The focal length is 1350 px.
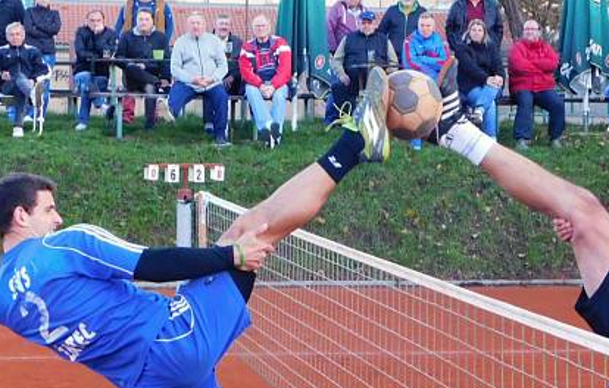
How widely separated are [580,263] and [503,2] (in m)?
35.1

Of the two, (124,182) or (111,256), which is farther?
(124,182)

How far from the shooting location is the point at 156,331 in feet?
18.8

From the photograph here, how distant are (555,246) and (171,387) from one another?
12159mm

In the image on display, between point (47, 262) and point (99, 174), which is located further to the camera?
point (99, 174)

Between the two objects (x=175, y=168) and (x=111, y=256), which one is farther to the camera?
(x=175, y=168)

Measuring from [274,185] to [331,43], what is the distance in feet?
15.2

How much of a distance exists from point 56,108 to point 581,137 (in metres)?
12.3

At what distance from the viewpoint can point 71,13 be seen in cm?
4918

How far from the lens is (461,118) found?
6.73m

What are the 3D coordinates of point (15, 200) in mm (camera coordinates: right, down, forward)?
(-1181, 27, 5584)

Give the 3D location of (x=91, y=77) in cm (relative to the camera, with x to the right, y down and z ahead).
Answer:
(-329, -181, 2107)

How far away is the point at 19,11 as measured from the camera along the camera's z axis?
2082 centimetres

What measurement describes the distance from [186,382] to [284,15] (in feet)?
55.0

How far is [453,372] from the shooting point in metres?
10.7

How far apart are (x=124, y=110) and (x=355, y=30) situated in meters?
3.97

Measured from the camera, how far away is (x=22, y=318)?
5.55 meters

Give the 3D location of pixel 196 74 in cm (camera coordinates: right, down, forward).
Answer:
(-156, -174, 1964)

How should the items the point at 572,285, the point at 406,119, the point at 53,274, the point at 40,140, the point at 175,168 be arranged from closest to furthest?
the point at 53,274 → the point at 406,119 → the point at 175,168 → the point at 572,285 → the point at 40,140

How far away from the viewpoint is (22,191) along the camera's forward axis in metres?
5.61

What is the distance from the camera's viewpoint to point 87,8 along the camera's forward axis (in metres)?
49.2

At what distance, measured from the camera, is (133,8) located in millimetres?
21117

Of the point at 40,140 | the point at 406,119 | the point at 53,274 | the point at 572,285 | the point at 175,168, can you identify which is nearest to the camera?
the point at 53,274
